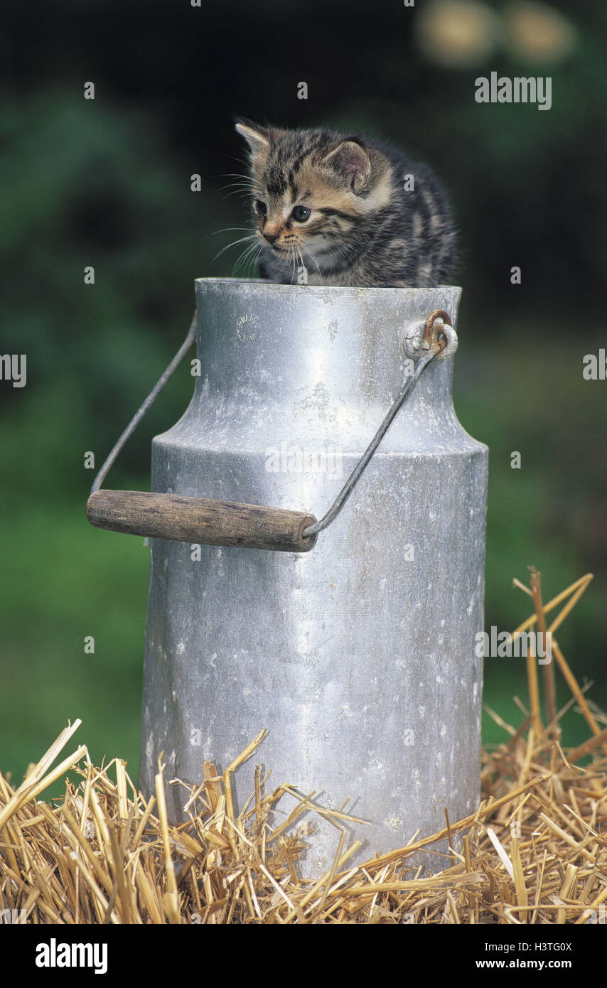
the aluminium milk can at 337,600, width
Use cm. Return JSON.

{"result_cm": 18}

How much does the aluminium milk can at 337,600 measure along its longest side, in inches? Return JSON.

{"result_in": 12}

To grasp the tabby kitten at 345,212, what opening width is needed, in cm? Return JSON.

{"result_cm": 9}

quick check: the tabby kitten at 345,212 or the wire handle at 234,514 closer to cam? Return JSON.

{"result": "wire handle"}

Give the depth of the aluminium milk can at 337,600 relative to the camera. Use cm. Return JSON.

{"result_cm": 84}

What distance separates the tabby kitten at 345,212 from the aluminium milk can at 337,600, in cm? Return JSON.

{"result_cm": 26}

